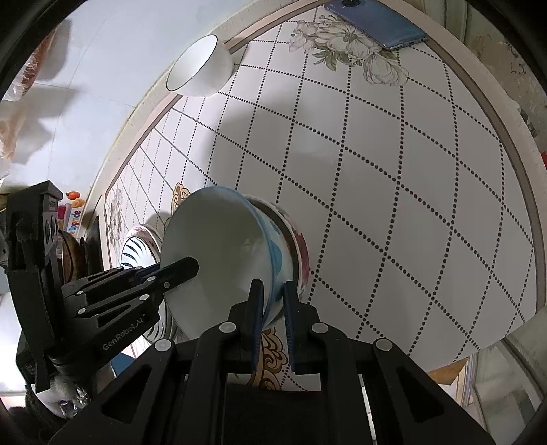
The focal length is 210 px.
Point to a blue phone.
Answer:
[376,21]

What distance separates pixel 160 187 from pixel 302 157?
0.256 meters

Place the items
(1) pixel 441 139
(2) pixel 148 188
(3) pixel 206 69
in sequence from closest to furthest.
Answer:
1. (1) pixel 441 139
2. (3) pixel 206 69
3. (2) pixel 148 188

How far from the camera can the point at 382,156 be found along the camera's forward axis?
0.513ft

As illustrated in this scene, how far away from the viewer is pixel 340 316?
0.173 meters

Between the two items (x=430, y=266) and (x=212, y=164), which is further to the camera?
(x=212, y=164)

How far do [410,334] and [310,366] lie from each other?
140mm

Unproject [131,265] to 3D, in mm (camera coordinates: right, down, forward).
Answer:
(-264, 60, 323)

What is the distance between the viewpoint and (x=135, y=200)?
37.6cm

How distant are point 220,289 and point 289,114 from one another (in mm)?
187

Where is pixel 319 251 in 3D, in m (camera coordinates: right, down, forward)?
(0.041, 0.017, 0.185)

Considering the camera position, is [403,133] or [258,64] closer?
[403,133]

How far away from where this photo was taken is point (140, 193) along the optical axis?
0.362 meters

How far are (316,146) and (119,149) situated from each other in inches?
20.44

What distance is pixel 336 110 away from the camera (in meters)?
0.176

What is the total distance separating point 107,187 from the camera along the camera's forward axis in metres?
0.504

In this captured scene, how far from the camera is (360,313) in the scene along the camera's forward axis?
16.4 centimetres

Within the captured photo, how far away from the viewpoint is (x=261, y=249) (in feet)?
0.540
